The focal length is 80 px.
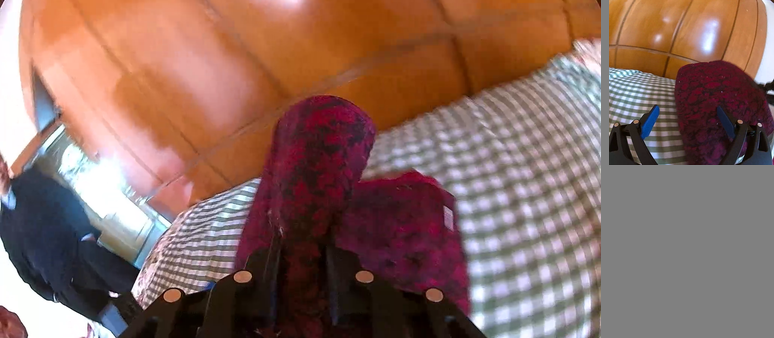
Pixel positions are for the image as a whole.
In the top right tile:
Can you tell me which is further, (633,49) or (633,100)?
(633,49)

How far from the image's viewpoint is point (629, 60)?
1.199ft

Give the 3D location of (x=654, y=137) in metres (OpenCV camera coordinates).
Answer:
(-0.081, 0.123, 0.129)

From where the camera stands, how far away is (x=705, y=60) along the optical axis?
543 mm

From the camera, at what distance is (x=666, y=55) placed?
0.442 metres

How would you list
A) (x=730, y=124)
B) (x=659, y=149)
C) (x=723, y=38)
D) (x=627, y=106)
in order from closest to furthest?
(x=730, y=124) → (x=659, y=149) → (x=627, y=106) → (x=723, y=38)

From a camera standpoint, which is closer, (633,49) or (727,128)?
(727,128)

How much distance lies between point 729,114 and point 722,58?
0.583 m

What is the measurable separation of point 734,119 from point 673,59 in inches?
18.38

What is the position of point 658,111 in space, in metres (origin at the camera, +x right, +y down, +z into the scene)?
(-0.051, 0.044, 0.106)

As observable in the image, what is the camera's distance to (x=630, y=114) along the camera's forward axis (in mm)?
149

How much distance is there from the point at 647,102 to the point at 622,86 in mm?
141

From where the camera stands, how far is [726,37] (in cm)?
49.5

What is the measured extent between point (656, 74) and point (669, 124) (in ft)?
1.235

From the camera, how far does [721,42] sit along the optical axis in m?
0.510

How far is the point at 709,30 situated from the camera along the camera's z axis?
1.437 ft

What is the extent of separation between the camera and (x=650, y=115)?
0.081 metres
